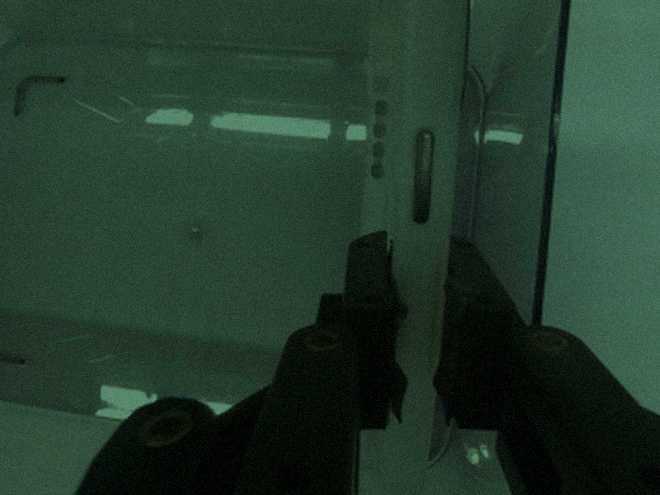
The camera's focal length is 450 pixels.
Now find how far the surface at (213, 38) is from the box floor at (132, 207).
about 8.1cm
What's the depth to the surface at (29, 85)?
about 21.4cm
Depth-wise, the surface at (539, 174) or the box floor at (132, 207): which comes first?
the surface at (539, 174)
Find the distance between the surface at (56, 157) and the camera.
about 20.9cm
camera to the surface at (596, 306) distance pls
about 16.3cm
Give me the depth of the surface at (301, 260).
about 18.5cm
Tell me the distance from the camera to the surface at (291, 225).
about 18.7cm
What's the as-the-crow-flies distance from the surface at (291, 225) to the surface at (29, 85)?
about 14.0cm
